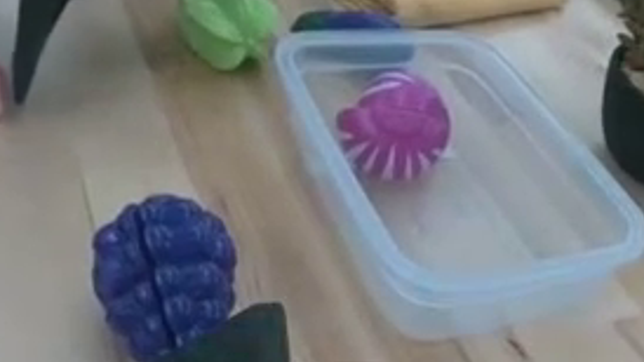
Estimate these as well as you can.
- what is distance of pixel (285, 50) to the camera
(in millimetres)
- around 368 mm
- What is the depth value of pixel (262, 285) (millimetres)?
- around 323 mm
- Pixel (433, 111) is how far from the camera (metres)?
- around 0.368 m
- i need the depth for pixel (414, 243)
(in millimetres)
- around 353 mm
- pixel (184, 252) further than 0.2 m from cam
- yes
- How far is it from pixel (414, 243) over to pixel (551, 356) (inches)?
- around 3.2 in
